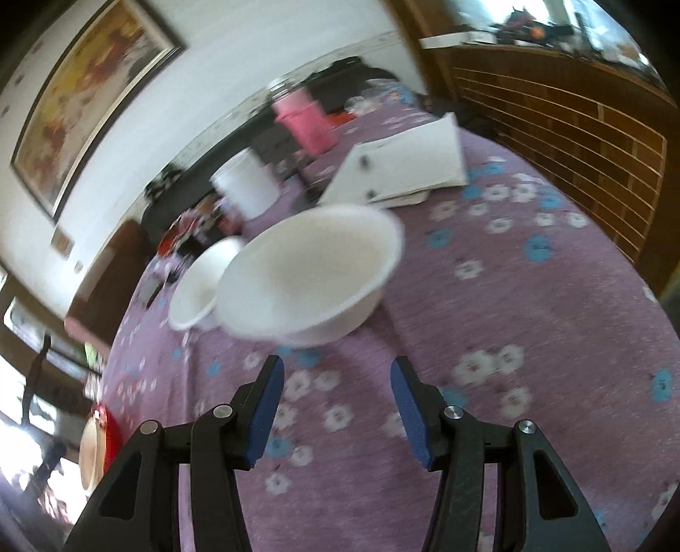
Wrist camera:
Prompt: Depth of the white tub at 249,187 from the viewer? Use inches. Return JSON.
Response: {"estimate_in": 15.3}

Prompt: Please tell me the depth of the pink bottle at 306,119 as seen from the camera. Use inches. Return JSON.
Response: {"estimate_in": 16.3}

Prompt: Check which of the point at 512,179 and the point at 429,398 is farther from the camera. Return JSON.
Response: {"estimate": "point at 512,179"}

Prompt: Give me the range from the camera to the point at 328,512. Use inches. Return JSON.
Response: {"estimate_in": 5.0}

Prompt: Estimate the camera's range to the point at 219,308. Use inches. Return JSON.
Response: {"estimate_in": 7.3}

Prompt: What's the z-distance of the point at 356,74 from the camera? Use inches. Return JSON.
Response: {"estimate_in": 40.7}

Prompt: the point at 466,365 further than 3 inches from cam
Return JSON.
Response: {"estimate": true}

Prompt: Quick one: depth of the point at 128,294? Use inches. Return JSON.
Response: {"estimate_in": 50.9}

